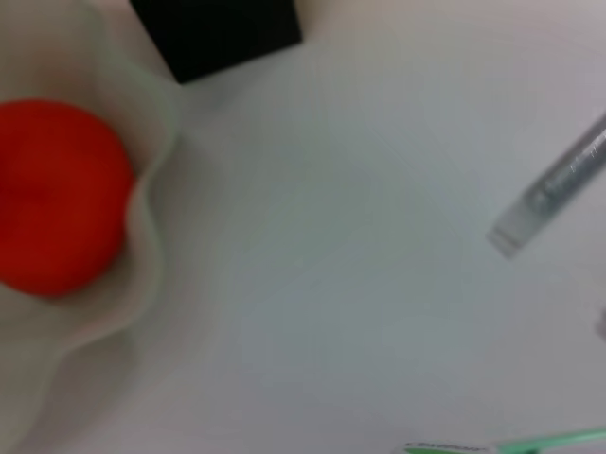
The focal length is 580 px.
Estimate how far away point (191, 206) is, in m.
0.291
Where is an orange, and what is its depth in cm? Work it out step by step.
Pixel: (57, 195)
Edge pixels: (68, 104), (68, 292)
Span in pixels = 292 - 104 = 188 px
Actual span ≈ 8.3 cm
Depth = focal length × actual span / span in pixels = 580 × 8.3 / 188 = 25.6 cm
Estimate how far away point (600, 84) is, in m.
0.279
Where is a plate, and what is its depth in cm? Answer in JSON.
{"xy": [142, 254], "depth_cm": 25.1}
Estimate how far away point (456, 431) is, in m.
0.235
